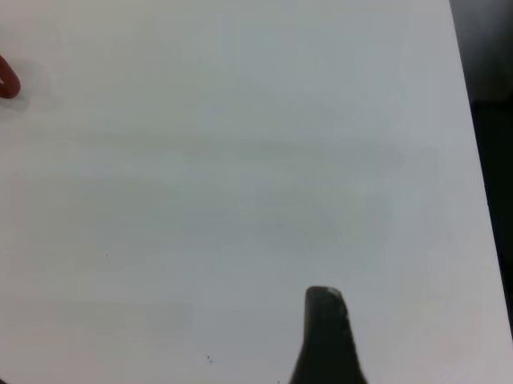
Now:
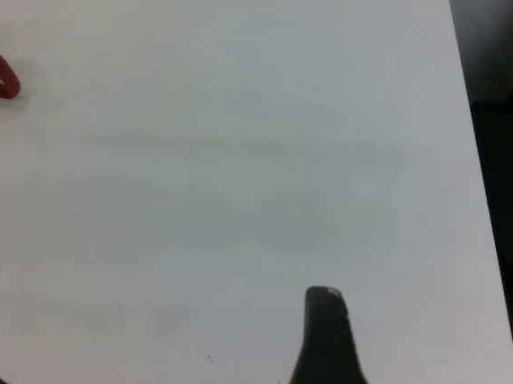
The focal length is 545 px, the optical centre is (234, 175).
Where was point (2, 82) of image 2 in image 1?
[1, 82]
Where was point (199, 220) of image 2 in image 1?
[198, 219]
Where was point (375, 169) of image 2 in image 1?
[374, 168]
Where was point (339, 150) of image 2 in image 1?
[338, 149]
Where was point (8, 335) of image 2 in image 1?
[7, 334]
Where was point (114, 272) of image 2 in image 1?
[113, 271]
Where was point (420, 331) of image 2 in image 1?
[419, 330]
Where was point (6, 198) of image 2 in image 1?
[6, 198]
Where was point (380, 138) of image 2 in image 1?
[380, 138]
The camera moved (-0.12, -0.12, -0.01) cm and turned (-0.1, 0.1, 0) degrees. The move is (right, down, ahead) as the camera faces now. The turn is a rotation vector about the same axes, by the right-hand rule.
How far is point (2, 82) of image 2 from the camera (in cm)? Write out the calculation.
Same point in image 1: (1, 82)
Lens distortion: small
Corrected for the turn = (1, 82) rotated by (0.1, -0.1, 0) degrees = (0, 81)
Disparity in x = 0 - 2 = -2 px, too small to triangulate
Depth ~ 54.5 cm
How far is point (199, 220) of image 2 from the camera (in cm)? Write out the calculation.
Same point in image 1: (198, 219)
Lens distortion: small
Corrected for the turn = (198, 219) rotated by (0.1, -0.1, 0) degrees = (197, 218)
Disparity in x = 197 - 199 = -2 px, too small to triangulate
Depth ~ 50.7 cm
